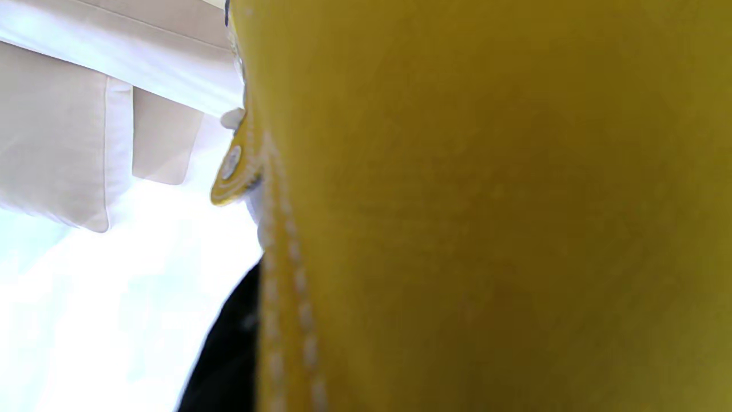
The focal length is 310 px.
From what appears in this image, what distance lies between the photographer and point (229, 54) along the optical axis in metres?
0.48

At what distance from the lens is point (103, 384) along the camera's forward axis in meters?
0.56

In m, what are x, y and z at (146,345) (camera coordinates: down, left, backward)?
(0.241, 0.401, -0.556)

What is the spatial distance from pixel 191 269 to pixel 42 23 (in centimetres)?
40.8

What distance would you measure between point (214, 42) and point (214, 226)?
29.3cm

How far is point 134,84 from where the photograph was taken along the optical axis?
0.47 metres

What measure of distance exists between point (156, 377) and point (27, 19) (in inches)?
23.53

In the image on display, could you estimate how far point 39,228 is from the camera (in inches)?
18.80

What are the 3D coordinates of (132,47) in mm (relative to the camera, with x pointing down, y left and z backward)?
(-238, 347, -451)

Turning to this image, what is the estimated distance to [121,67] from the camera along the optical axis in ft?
1.50

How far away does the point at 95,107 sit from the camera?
18.19 inches

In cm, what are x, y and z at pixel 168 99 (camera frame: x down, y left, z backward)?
(-17.3, 31.1, -48.1)

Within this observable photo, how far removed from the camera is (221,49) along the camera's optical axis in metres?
0.48

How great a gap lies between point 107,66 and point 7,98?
14.4 centimetres

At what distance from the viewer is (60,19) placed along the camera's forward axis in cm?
42.6

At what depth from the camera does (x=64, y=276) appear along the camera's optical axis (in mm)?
504

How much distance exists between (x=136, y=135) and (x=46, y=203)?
6.79 inches

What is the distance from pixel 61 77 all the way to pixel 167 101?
140 mm
